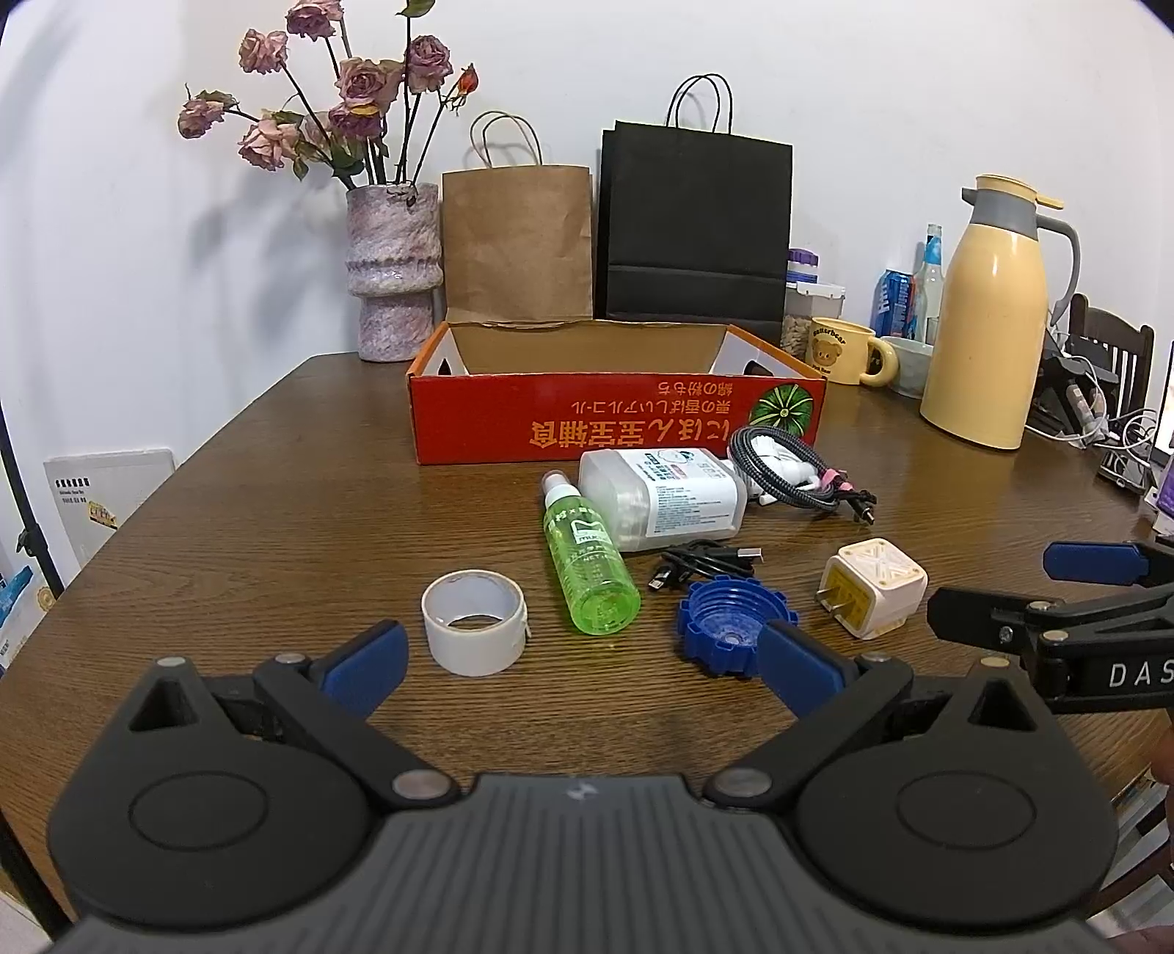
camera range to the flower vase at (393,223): 59.3 centimeters.
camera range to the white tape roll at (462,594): 24.4 centimeters.
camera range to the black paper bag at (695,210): 63.9 centimeters.
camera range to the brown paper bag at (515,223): 66.9 centimeters.
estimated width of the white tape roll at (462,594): 4.2 centimeters.
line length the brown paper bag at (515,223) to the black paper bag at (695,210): 23.9 centimeters.
